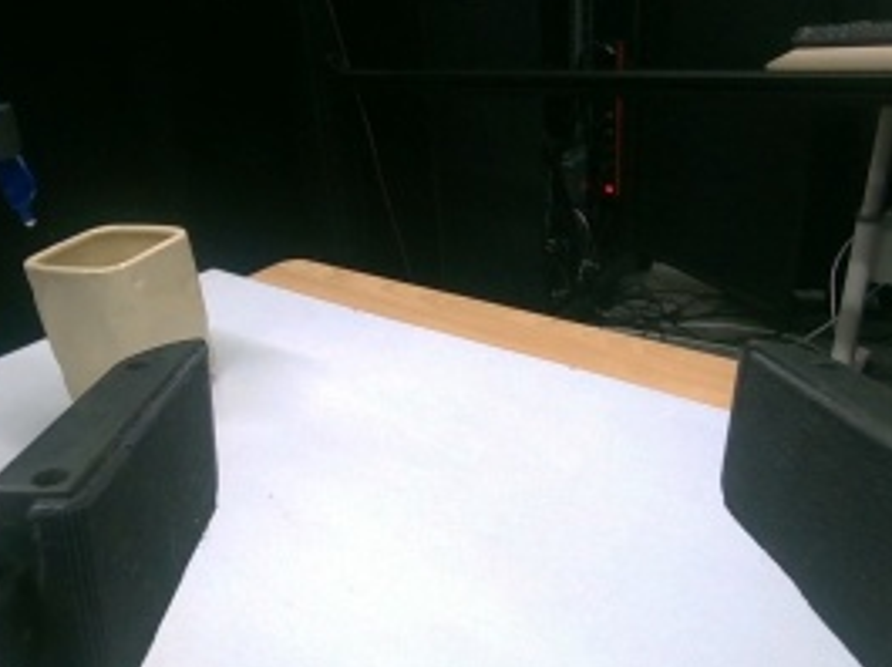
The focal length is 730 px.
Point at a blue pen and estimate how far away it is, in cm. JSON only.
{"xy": [15, 176], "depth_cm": 36.8}
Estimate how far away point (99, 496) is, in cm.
6.6
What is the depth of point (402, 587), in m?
0.330
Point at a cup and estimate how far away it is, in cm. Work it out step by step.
Location: (112, 281)
Endpoints: (46, 328), (192, 267)
Span in pixels = sqrt((192 - 46)^2 + (328 - 267)^2) = 158 px
Actual span: about 9.7 cm
Depth = focal length * actual span / span in pixels = 730 * 9.7 / 158 = 44.8 cm
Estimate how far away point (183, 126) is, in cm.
139.4
